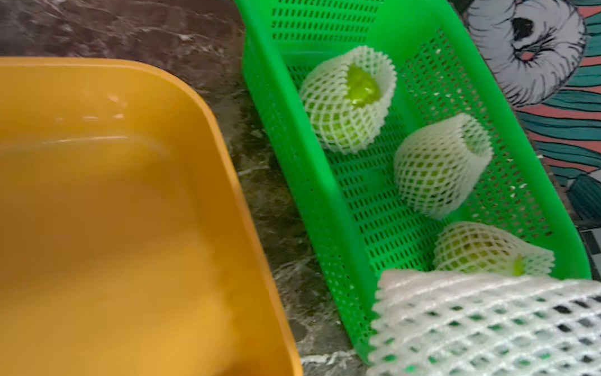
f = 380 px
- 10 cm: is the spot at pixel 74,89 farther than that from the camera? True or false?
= True
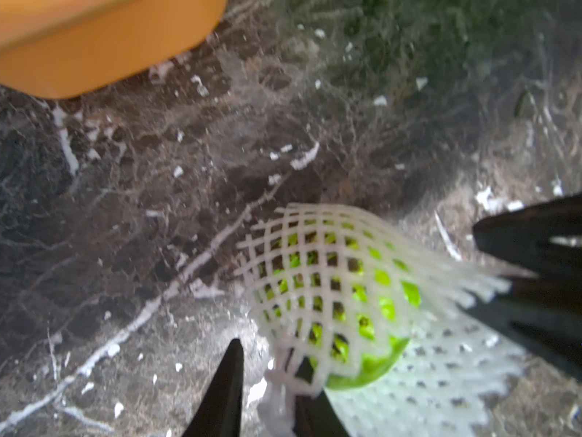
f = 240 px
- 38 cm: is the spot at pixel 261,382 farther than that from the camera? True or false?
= False
